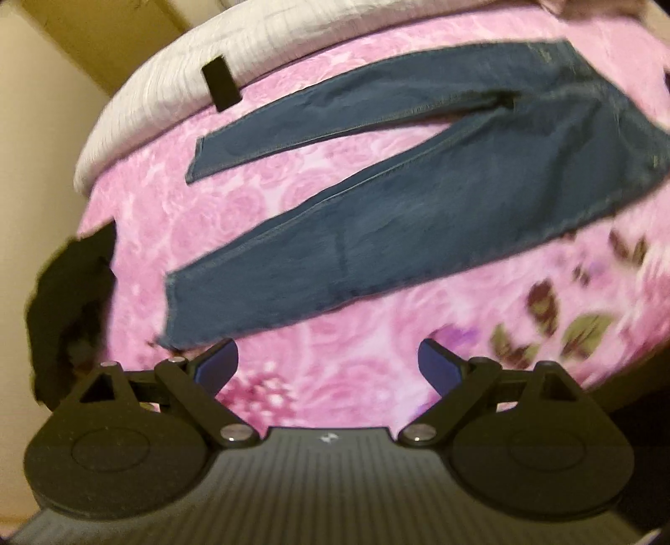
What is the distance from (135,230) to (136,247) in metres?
0.057

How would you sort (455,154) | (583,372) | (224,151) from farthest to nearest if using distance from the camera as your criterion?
(224,151) → (455,154) → (583,372)

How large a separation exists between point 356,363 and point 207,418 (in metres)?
0.277

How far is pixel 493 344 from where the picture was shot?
29.4 cm

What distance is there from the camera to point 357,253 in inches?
14.77

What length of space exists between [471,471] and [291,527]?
0.035m

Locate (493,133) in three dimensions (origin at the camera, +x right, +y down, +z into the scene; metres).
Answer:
(0.223, -0.205, 0.370)

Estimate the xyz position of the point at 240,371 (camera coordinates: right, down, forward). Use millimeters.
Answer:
(-119, 115, 374)

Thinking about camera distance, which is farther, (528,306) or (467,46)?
(467,46)

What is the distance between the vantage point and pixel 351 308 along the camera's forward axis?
1.177 feet

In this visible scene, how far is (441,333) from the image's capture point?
31.6 centimetres

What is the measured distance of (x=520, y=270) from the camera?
308 millimetres

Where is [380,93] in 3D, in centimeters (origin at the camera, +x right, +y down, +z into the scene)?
(7.8, -32.3, 47.7)

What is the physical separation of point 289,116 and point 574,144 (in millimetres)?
487

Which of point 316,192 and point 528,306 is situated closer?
point 528,306

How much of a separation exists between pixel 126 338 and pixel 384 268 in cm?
44.8

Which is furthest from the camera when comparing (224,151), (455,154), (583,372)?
(224,151)

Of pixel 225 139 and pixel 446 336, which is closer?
pixel 446 336

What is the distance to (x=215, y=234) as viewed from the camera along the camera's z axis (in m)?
0.482

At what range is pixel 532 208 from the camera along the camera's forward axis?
31.6 cm

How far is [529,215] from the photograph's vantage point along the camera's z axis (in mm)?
316

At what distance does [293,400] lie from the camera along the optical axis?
340 millimetres

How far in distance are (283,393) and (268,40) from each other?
73.4cm
